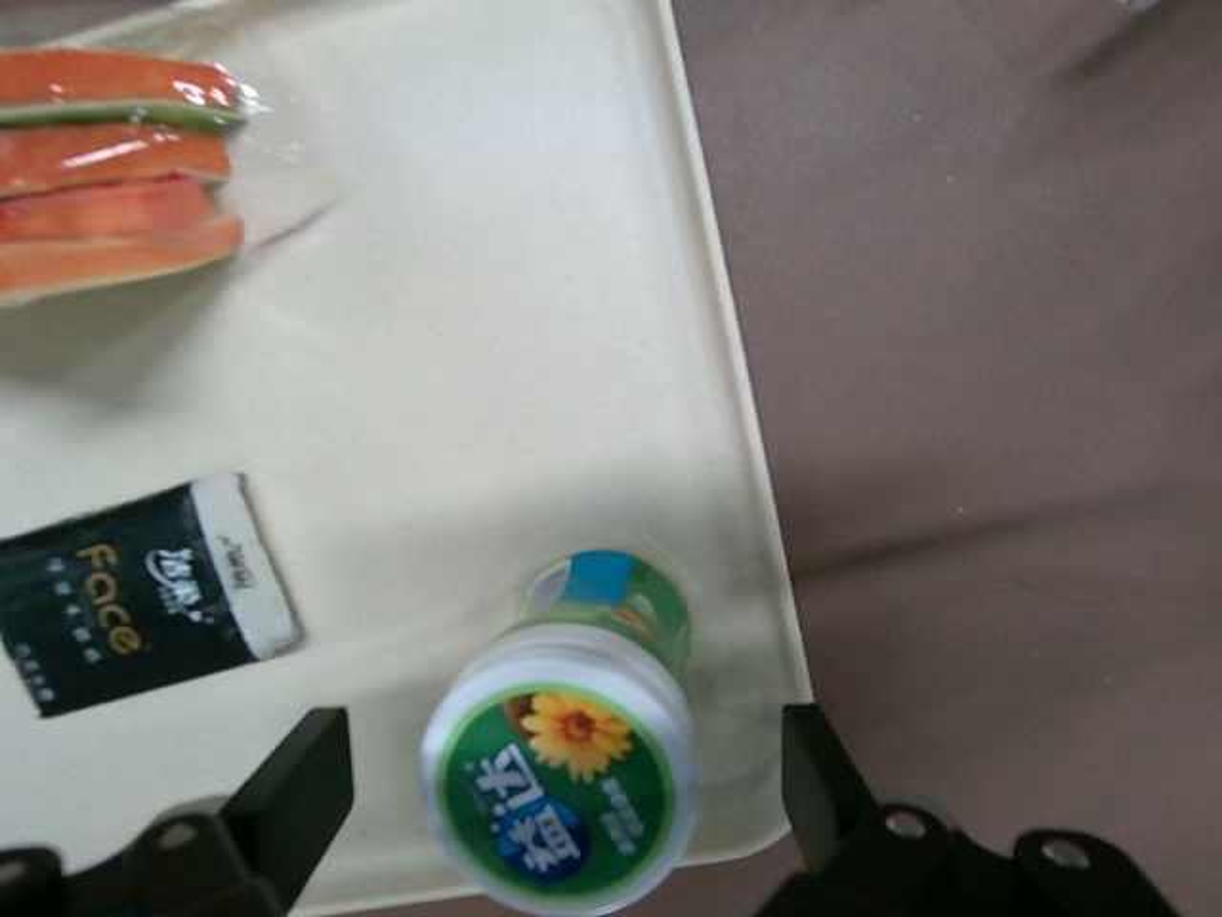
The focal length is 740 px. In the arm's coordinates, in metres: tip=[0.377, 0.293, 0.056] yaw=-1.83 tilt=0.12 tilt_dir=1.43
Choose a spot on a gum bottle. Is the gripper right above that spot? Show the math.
Gum bottle: pixel (564, 776)
Going straight down, the gripper lands at: (573, 712)
Gap right in the image ≈ 0.001 m
Gap up in the image ≈ -0.004 m
Image right, in the arm's axes = (cos(yaw), sin(yaw)) = (cos(-1.83), sin(-1.83)) = (-0.256, -0.967)
Image up, in the arm's axes = (-sin(yaw), cos(yaw)) = (0.967, -0.256)
Move = gap right × image right + gap up × image up = 0.001 × (-0.256, -0.967) + (-0.004) × (0.967, -0.256) = (-0.004, 0.000) m
Target = tip + move = (0.377, 0.293) + (-0.004, 0.000) = (0.373, 0.293) m
Length of the move = √((-0.004)² + 0.000²) = 0.004 m
Lined up (within 0.02 m)? 0.004 < 0.02, so yes
